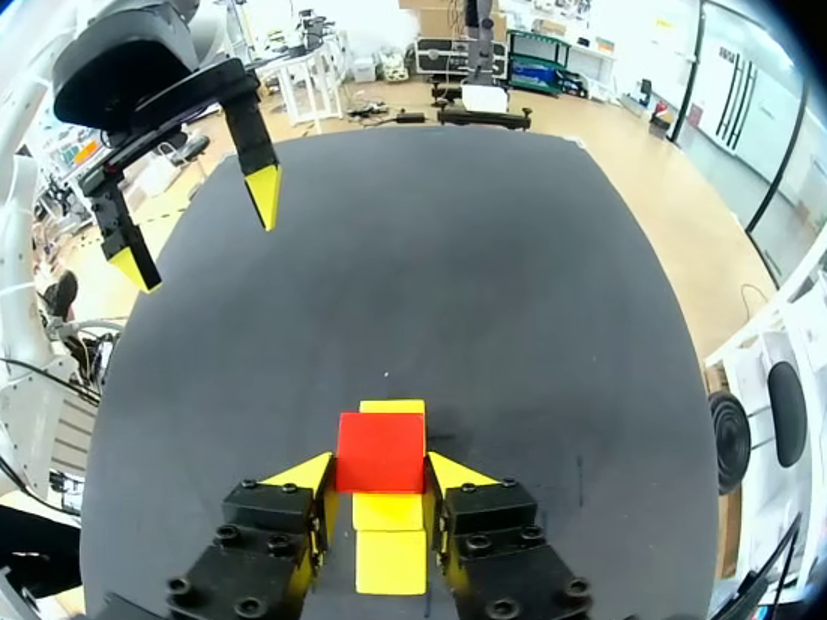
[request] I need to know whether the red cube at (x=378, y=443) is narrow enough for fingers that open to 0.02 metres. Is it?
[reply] No.
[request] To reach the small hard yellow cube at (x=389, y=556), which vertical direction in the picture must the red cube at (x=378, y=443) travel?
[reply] Down.
